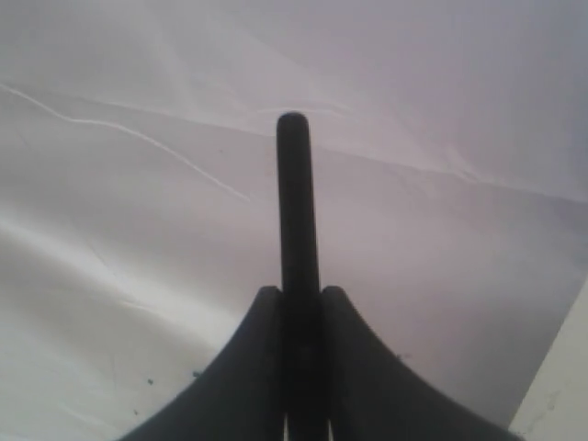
| the spot at (94, 320) camera range (mm) | 561 |
| lens-to-spot at (385, 252) distance (mm) | 475 |
| which nearer the spot at (77, 402) or the spot at (249, 72) | spot at (249, 72) |
